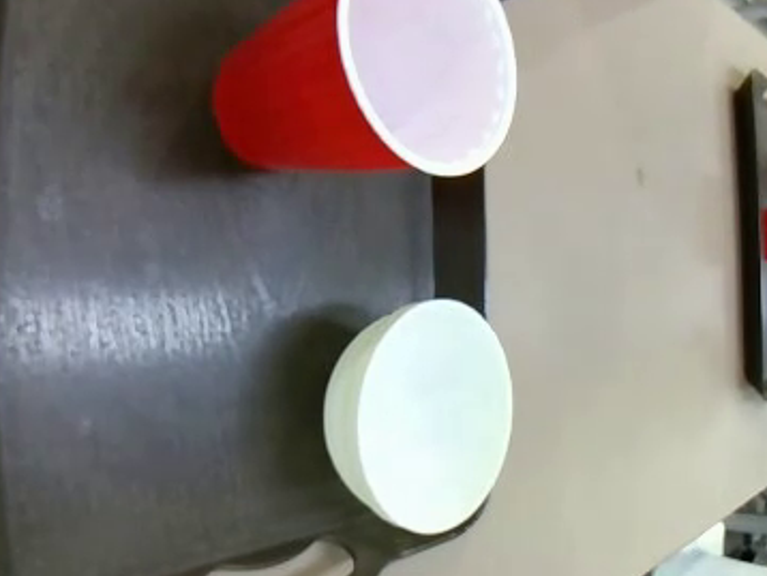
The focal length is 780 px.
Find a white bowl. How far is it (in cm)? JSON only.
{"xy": [420, 416], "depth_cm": 38.1}
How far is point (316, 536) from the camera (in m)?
0.404
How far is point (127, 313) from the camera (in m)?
0.315
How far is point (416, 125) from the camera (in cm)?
31.5
